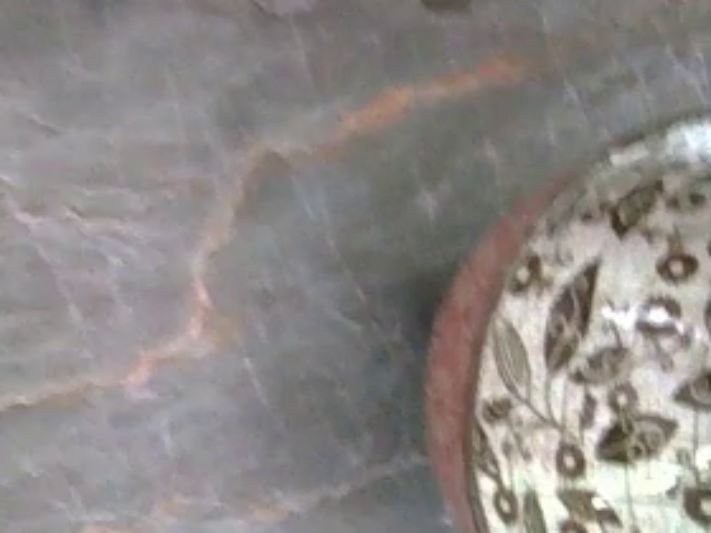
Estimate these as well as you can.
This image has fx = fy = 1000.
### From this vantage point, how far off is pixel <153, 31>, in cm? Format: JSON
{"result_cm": 20.8}

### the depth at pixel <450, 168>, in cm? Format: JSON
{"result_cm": 24.5}

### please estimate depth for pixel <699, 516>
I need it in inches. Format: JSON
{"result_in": 9.8}

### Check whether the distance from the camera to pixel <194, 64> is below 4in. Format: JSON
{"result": false}

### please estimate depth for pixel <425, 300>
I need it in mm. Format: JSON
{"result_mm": 244}

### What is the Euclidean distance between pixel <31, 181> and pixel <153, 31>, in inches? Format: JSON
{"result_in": 1.6}

